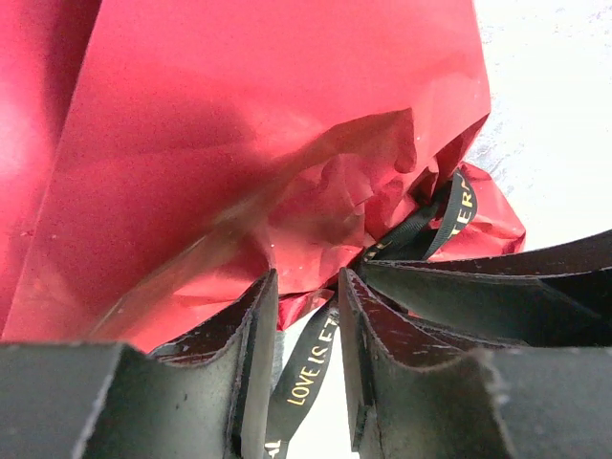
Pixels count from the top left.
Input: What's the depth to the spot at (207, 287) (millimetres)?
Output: 127
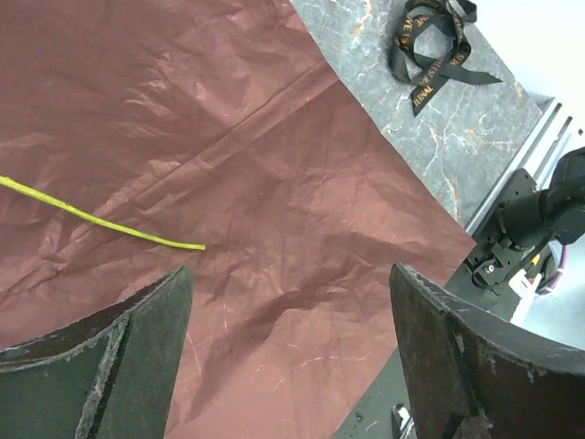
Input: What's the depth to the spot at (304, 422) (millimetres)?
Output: 351
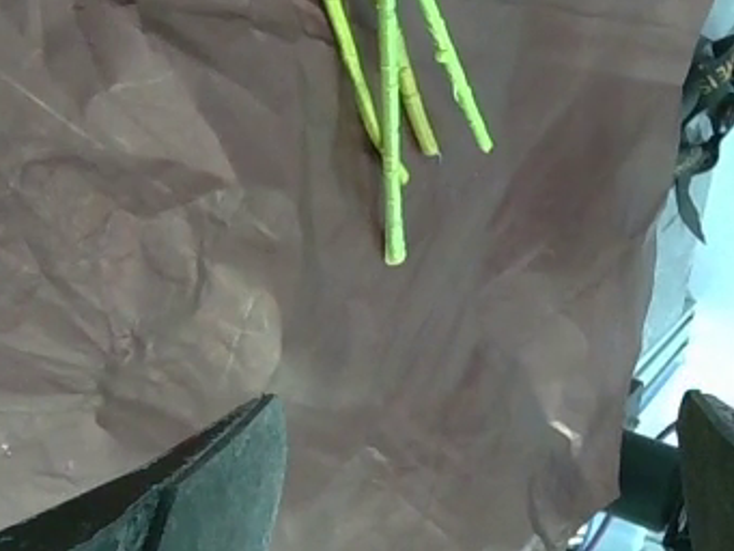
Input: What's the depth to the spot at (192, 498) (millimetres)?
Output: 105
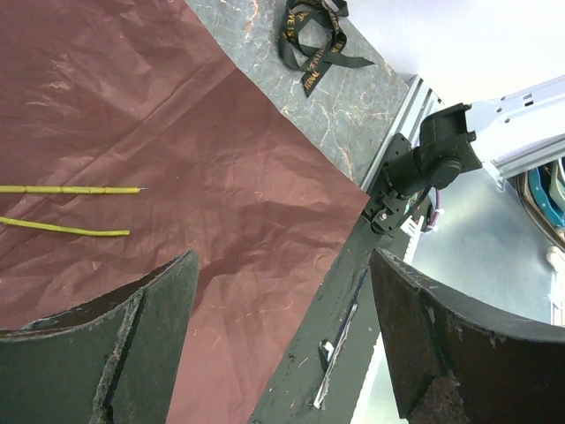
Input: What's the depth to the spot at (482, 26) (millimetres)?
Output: 616
